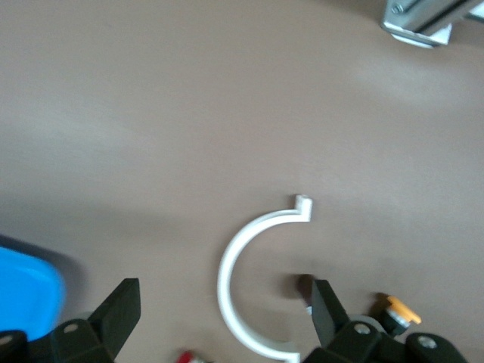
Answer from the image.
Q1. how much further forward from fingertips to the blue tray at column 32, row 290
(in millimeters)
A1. Close to 144 mm.

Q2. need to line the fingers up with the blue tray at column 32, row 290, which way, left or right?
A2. Left for the blue tray at column 32, row 290.

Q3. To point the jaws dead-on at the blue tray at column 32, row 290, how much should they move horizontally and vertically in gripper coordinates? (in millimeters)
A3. It's 218 mm left and 65 mm down.

